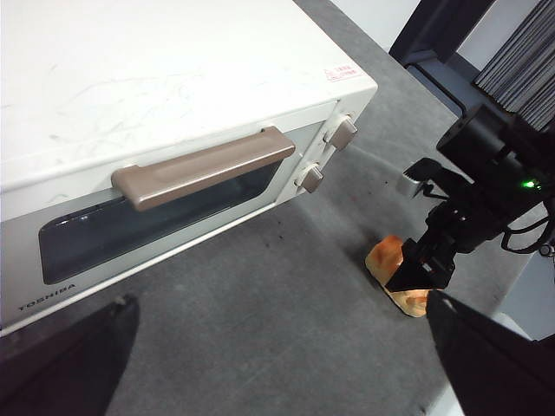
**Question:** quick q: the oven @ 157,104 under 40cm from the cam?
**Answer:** Yes

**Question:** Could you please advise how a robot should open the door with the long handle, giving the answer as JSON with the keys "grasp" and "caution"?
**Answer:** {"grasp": "Hold the long handle near its middle and pull the door open slowly.", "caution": "Keep clear of the glass, which may be hot, and avoid jerking the appliance."}

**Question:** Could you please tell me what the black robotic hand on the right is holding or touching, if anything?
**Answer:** It is touching a piece of golden-brown bread on the grey surface.

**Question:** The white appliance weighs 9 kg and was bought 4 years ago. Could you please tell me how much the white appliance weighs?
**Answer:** 9 kg

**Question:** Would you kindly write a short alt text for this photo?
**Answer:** A black robotic hand reaches for a piece of bread beside a white Toshiba oven on a grey tabletop.

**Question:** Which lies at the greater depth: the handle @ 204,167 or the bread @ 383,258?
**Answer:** bread

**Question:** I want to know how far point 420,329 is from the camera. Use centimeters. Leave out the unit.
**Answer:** 49.9

